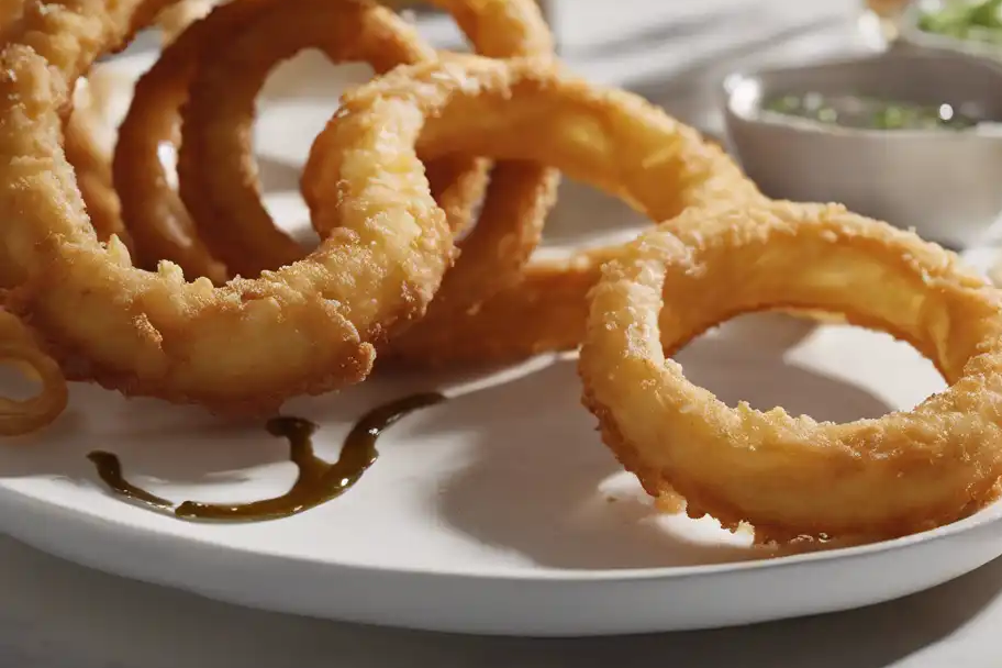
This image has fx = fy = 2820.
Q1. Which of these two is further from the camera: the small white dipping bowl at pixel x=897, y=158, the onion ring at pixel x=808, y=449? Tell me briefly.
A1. Looks like the small white dipping bowl.

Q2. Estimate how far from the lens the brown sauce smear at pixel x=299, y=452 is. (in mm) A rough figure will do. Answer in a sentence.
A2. It's 590 millimeters away.

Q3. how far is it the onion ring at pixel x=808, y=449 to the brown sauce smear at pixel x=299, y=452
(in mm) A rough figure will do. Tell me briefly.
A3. Estimated: 111 millimeters.

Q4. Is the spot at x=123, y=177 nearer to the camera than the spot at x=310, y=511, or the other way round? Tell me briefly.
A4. The spot at x=310, y=511.

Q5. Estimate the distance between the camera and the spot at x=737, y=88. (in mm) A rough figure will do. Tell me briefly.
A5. 754 millimeters.

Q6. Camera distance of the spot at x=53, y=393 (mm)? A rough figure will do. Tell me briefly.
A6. 586 millimeters from the camera.

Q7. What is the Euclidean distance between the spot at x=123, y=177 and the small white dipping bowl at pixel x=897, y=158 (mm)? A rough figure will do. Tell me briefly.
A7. Estimated: 192 millimeters.

